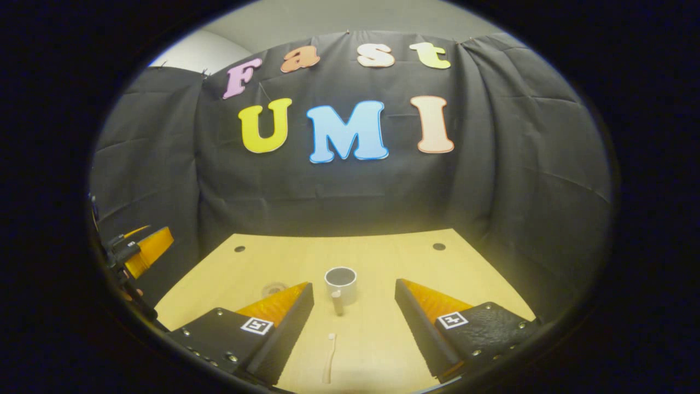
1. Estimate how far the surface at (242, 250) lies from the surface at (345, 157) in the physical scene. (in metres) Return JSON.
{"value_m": 0.656}
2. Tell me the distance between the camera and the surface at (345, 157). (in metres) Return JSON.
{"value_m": 0.753}
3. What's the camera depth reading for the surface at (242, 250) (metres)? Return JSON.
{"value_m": 0.639}
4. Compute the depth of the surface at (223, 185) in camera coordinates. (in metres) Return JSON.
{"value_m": 0.819}
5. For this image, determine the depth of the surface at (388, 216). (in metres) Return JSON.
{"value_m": 0.792}
